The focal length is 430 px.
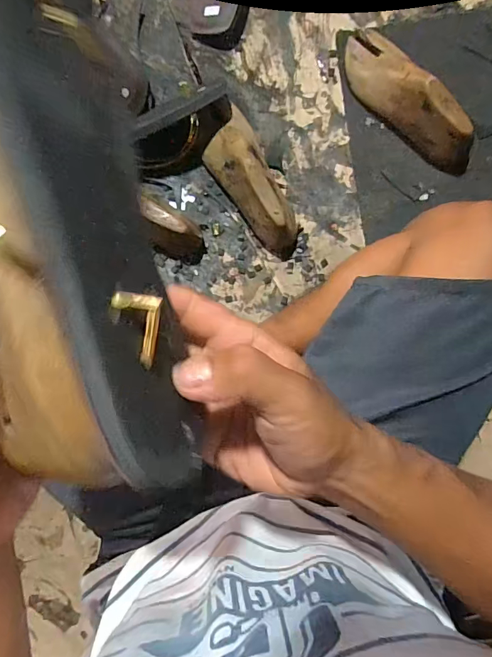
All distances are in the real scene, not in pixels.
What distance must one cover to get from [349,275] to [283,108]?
1.064 feet

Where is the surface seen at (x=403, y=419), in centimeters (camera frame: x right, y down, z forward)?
(14.6, 8.5, 40.1)

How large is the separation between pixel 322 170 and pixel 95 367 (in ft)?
1.844

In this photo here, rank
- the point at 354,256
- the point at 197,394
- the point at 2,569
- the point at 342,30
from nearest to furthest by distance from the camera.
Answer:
the point at 197,394
the point at 2,569
the point at 354,256
the point at 342,30

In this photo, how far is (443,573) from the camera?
0.866 feet

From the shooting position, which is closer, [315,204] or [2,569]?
[2,569]

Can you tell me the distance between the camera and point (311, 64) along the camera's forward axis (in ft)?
2.073

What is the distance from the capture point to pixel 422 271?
0.419m

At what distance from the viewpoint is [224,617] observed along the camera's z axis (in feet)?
0.801

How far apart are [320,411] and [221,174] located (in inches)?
19.32

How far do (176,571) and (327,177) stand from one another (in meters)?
0.535

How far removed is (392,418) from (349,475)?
0.598 feet

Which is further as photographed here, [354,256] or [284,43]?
[284,43]

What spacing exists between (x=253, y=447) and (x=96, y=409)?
0.111m

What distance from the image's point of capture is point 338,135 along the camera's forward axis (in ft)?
2.051

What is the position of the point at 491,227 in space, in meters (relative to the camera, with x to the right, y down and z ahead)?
(0.228, -0.094, 0.401)

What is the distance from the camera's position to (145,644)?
23.6cm

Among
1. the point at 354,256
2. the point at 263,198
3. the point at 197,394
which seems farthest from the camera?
the point at 263,198

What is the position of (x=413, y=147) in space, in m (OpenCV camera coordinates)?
(0.244, -0.264, 0.630)

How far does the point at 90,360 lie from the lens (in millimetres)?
154

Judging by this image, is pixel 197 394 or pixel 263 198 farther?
pixel 263 198

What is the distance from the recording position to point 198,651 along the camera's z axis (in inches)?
8.93

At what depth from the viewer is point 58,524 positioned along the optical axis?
61.3cm
